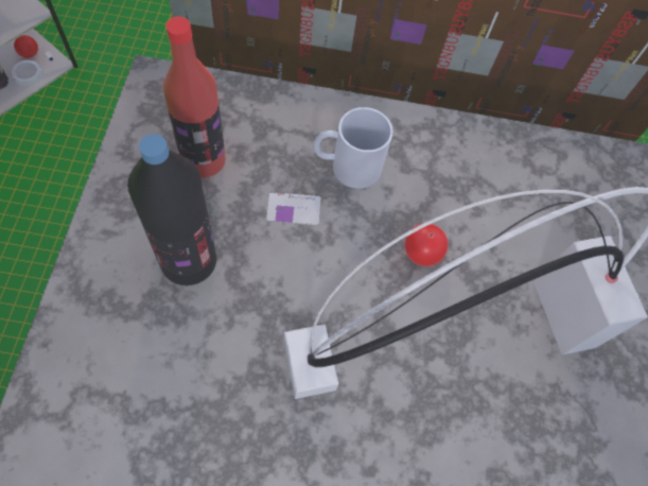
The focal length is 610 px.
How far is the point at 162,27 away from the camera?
2.368 m

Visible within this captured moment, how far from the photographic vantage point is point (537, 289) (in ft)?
3.185

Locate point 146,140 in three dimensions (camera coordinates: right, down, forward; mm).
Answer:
(-197, -114, 676)

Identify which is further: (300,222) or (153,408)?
(300,222)

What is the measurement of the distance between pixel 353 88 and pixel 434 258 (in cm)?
65.5

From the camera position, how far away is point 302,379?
2.752 feet

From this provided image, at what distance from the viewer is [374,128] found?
100.7 centimetres

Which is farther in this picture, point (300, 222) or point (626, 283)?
point (300, 222)

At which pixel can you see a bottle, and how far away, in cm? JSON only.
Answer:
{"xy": [193, 103], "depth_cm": 85.0}

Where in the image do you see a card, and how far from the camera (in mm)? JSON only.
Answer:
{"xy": [294, 208], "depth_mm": 1007}

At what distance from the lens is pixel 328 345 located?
2.829 feet

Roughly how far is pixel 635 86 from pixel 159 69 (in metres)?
0.993

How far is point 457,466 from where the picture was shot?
0.848 m

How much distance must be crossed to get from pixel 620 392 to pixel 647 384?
0.046m

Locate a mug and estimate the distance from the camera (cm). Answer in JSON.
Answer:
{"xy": [361, 136], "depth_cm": 103.7}

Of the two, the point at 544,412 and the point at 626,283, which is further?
the point at 544,412

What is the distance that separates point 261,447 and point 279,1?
0.881 metres

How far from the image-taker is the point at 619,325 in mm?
812

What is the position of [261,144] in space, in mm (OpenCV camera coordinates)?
(-109, -171, 1057)

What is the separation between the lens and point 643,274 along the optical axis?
100.2 centimetres
